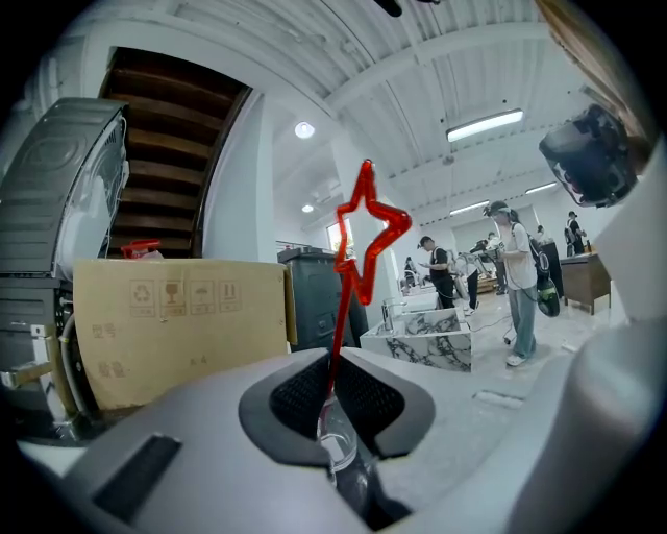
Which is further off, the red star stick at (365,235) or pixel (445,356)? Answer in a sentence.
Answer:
From the camera's viewpoint, the farther of the red star stick at (365,235) and pixel (445,356) is the red star stick at (365,235).
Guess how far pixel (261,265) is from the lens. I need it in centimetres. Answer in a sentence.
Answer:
The distance from the camera to pixel (261,265) is 39.2 centimetres.
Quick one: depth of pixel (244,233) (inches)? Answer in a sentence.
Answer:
The z-distance from the camera to pixel (244,233) is 29.6 inches.
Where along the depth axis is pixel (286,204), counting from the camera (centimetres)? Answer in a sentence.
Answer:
Pixel (286,204) is at a depth of 614.0 centimetres.
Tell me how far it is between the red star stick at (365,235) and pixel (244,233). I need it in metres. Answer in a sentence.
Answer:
The 3D distance between the red star stick at (365,235) and pixel (244,233) comes to 0.900 metres.
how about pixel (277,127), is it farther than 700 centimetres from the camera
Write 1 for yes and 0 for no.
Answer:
0
